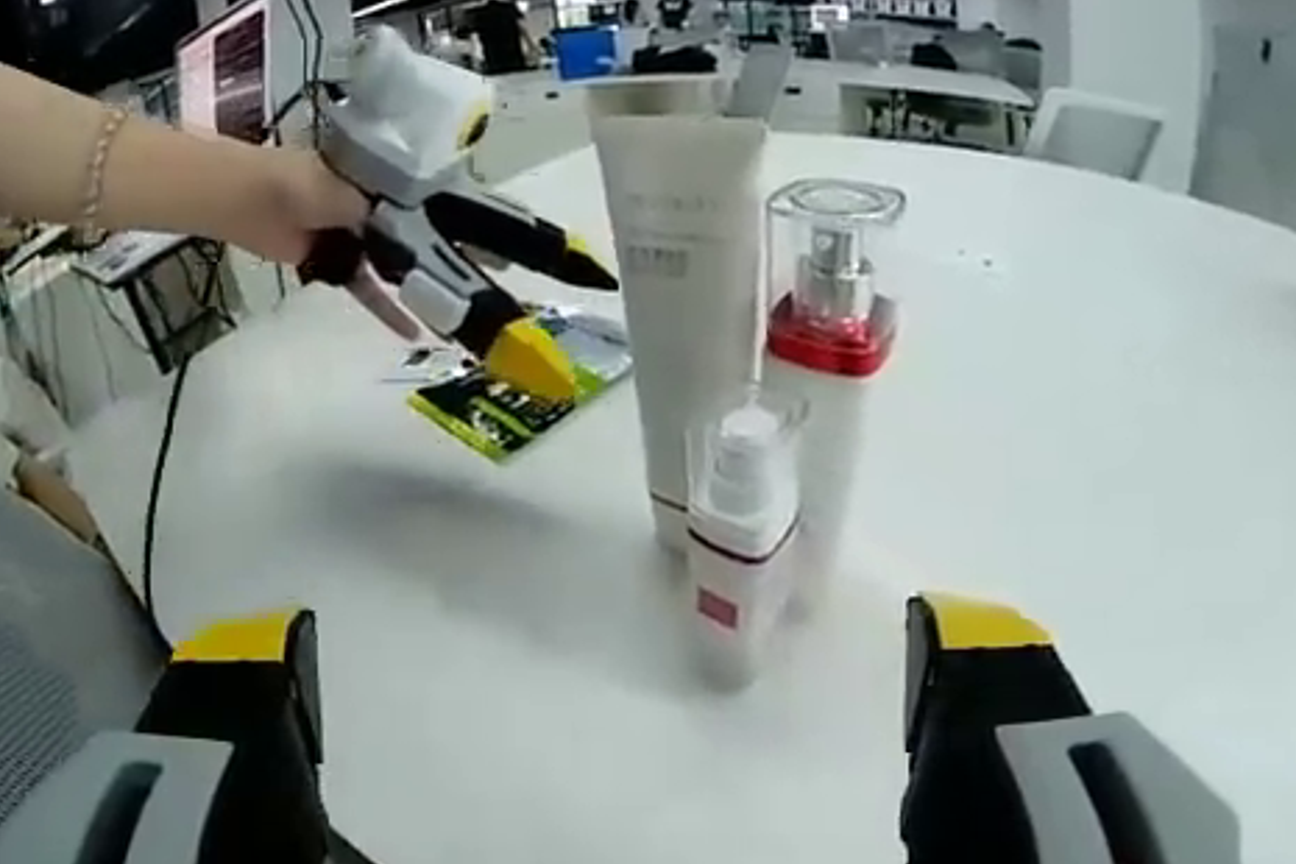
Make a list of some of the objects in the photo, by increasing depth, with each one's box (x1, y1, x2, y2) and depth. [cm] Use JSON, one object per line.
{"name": "red and white pump bottle", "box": [686, 387, 805, 688], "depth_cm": 14.9}
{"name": "red and white pump bottle", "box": [761, 178, 906, 616], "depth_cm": 16.7}
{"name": "white squeeze tube", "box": [594, 114, 766, 552], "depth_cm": 18.1}
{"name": "green and black packet", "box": [407, 307, 633, 463], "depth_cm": 37.7}
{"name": "blue box", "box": [552, 25, 616, 81], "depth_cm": 272.5}
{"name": "grey mesh chair", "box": [1003, 42, 1042, 95], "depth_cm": 277.1}
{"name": "grey mesh chair", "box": [939, 31, 1003, 78], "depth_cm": 286.9}
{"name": "grey mesh chair", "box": [828, 20, 892, 67], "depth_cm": 305.6}

